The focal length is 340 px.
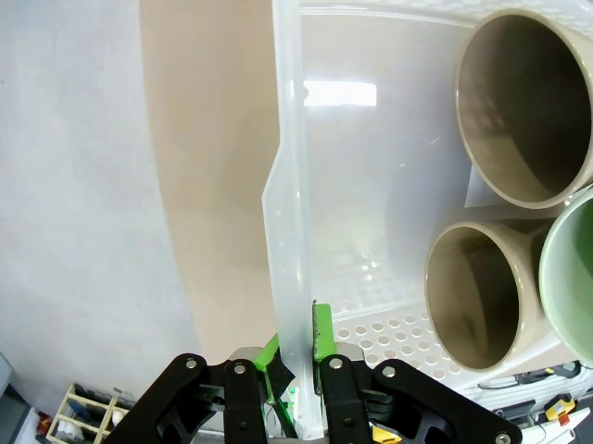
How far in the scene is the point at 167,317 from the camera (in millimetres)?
1543

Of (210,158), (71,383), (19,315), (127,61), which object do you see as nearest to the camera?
(210,158)

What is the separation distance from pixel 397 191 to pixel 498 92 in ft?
0.296

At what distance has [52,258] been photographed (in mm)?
1409

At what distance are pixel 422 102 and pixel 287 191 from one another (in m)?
0.132

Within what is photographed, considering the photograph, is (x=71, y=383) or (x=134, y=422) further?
(x=71, y=383)

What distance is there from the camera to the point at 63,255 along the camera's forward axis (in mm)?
1389

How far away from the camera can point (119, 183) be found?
116.4 centimetres

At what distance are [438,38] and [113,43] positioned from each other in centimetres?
112.4

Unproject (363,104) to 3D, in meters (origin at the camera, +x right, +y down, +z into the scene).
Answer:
(0.039, -0.071, 0.182)

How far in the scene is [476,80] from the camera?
0.148 metres

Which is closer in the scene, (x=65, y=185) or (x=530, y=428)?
(x=530, y=428)

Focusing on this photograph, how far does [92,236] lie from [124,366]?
1.076m

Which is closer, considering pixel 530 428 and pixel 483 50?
pixel 483 50

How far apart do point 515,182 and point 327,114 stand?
11.0 centimetres

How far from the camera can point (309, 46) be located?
0.165 metres

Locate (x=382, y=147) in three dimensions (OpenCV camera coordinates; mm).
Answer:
(52, -48, 194)

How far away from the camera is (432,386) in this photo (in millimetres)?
87

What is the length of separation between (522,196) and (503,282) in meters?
0.077

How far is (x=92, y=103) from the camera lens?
0.997 m

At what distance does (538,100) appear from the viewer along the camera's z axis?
145 millimetres

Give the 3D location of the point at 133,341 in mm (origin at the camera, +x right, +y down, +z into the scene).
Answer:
(-933, 661, 1697)

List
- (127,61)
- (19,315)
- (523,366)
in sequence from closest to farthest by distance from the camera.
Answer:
(523,366)
(127,61)
(19,315)
